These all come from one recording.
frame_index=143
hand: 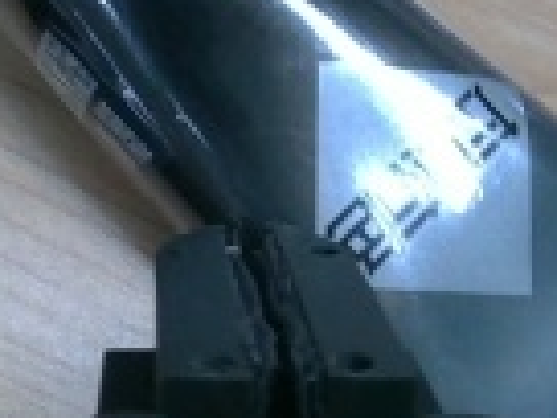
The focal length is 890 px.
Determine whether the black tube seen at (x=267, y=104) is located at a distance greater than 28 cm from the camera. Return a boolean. false
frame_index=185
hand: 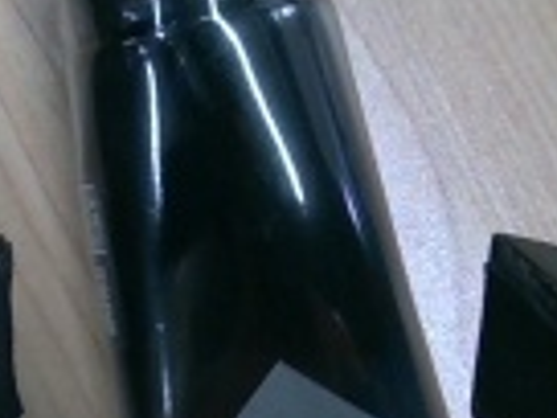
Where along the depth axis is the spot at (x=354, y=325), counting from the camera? about 12.5 cm
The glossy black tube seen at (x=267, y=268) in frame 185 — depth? about 12.3 cm
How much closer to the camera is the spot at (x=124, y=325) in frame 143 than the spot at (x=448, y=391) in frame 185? 3.2 cm
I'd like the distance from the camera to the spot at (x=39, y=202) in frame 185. about 14.6 cm
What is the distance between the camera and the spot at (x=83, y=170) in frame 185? about 12.6 cm
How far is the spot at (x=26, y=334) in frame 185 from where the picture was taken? about 14.4 cm
